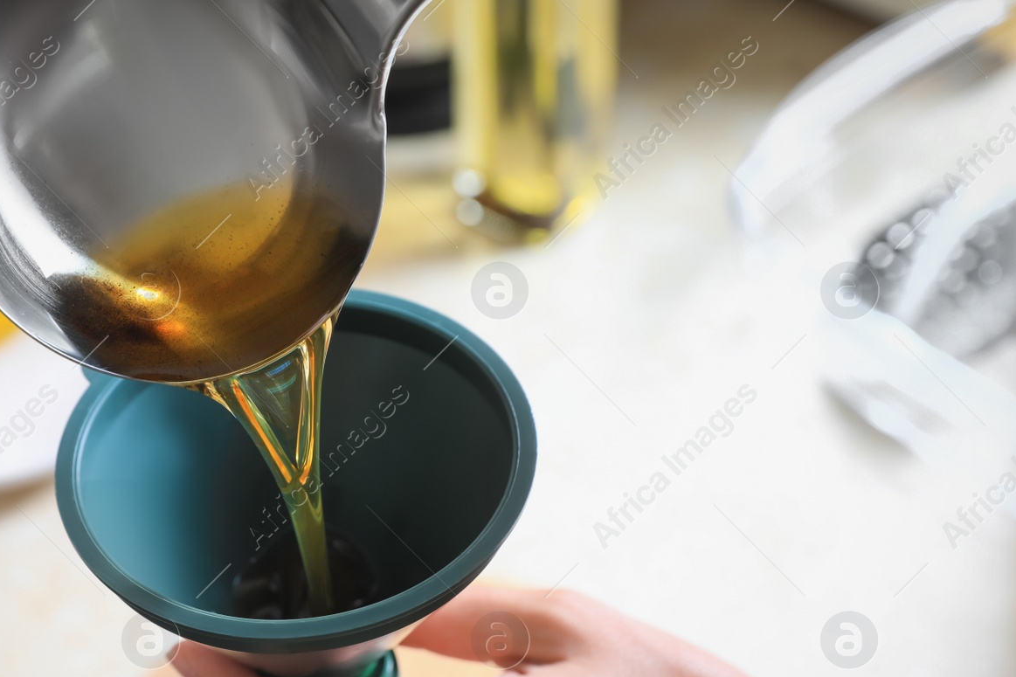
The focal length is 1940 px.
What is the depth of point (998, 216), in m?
0.585
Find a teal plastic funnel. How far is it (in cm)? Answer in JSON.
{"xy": [376, 492], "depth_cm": 46.6}
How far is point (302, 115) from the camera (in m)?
0.391
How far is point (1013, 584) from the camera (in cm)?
54.7
